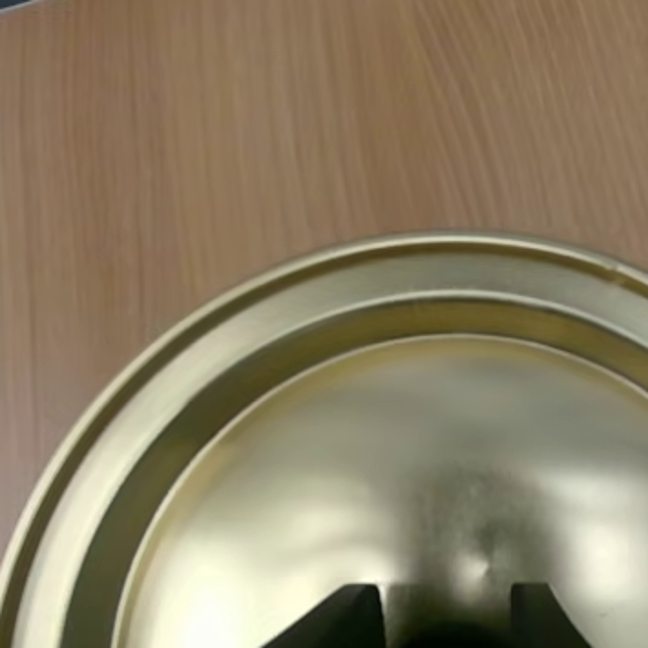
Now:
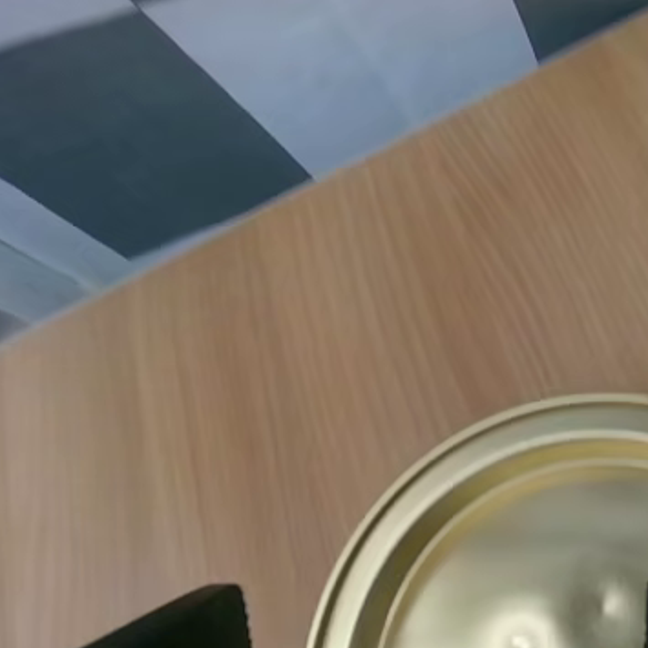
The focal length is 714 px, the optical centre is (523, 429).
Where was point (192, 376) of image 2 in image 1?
[44, 172]
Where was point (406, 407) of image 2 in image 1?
hidden
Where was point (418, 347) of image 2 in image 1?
[340, 188]
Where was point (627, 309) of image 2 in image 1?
[603, 189]
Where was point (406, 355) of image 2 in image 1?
[323, 195]
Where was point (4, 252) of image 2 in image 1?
out of view
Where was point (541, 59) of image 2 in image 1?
out of view
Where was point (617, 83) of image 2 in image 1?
out of view
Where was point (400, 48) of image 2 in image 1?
out of view
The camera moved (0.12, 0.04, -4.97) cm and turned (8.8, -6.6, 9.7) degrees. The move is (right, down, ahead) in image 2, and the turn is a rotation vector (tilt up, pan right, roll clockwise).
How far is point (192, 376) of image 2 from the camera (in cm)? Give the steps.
Match in image 1: (44, 172)
Lens distortion: too large to triangulate
Depth by eye ≈ 35.7 cm
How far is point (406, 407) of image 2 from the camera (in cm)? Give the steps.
Match in image 1: hidden, so can't triangulate
Depth by eye ≈ 31.4 cm
